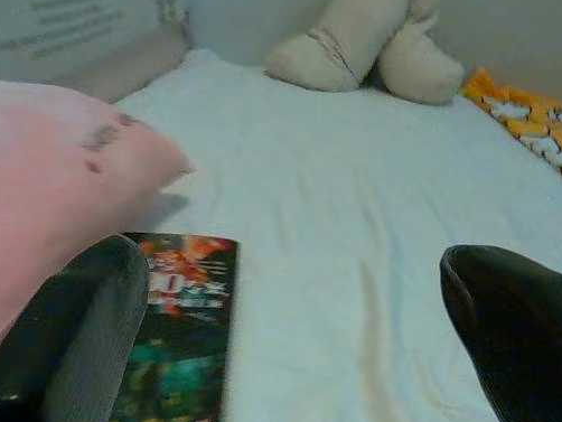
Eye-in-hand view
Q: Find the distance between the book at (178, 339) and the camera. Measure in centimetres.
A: 31.7
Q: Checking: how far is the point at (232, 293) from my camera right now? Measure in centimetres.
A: 36.4
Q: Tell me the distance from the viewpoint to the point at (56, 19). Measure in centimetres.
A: 65.8
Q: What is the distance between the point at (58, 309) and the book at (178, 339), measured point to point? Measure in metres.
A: 0.265
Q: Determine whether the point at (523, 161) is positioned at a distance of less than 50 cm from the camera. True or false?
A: False.
